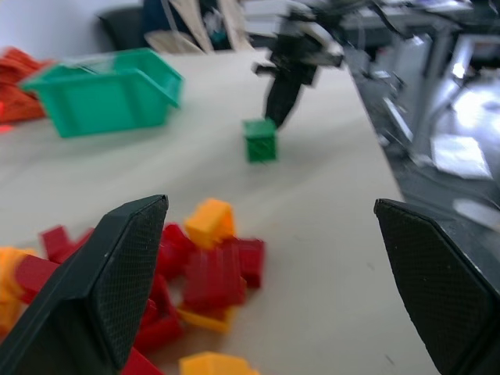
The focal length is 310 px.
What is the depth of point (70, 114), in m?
0.401
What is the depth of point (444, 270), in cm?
6.8
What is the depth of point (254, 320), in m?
0.173
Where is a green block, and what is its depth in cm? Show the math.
Position in the image: (259, 130)
Edge pixels: (259, 119), (263, 161)
Size in pixels = sqrt((263 - 259)^2 + (161 - 119)^2) = 42 px
True size: about 4.6 cm
Depth = focal length * true size / size in pixels = 310 * 4.6 / 42 = 34.0 cm
